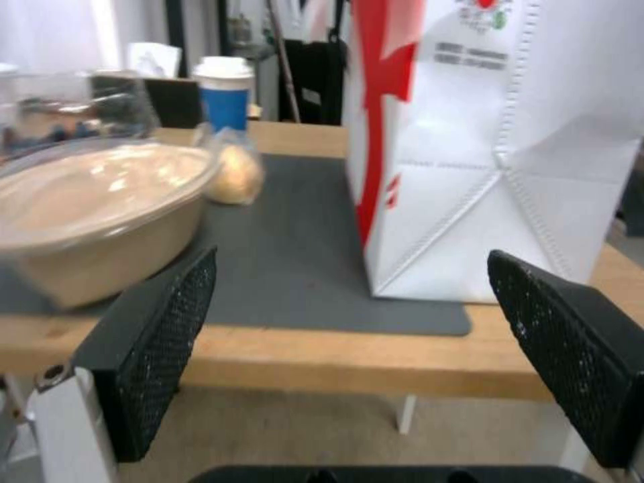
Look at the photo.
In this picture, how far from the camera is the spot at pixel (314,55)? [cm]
Roughly 258.9cm.
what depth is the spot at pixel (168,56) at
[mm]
I'd estimate 743mm.
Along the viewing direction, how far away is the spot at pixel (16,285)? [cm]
30.4cm or so.
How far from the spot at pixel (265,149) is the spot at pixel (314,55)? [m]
About 2.155m apart.
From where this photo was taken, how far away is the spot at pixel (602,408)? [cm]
Roughly 7.3cm.
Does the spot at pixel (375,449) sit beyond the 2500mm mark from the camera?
no
